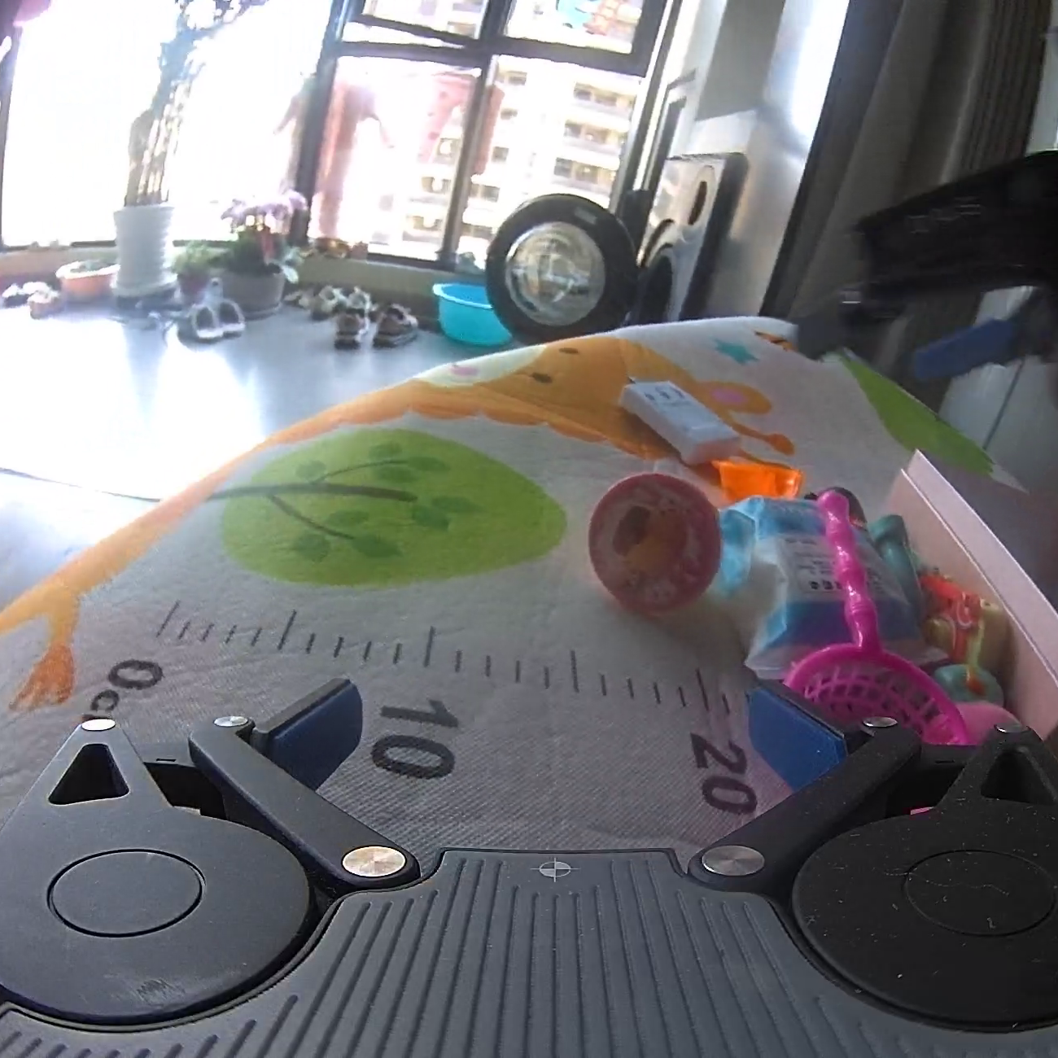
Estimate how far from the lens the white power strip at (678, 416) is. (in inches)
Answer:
About 15.6 inches.
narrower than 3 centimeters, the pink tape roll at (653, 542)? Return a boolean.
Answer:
False
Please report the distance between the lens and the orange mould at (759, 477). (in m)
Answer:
About 0.335 meters.
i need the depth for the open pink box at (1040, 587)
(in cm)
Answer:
About 21.0 centimeters.
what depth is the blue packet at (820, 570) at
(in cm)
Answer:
About 22.7 centimeters.
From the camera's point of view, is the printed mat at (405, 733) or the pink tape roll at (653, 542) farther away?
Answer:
The pink tape roll.
